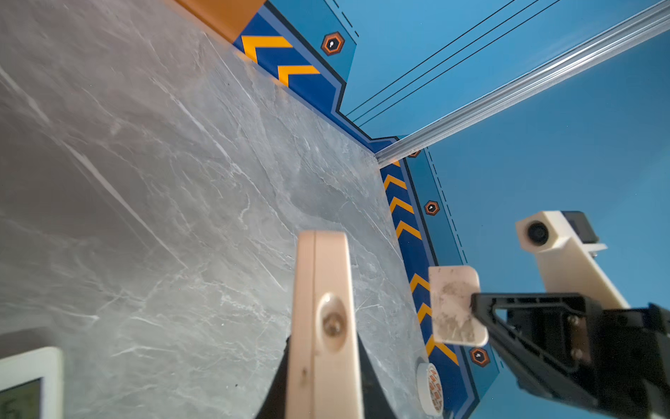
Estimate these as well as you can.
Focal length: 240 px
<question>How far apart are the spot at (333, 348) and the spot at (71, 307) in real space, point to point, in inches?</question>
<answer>8.4 in</answer>
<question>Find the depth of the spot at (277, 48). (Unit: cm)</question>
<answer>43.9 cm</answer>
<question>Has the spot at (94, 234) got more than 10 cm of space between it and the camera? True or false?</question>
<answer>true</answer>
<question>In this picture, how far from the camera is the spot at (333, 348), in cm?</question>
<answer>5.4 cm</answer>
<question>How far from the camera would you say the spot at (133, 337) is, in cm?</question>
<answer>18.1 cm</answer>
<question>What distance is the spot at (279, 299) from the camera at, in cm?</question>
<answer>30.5 cm</answer>
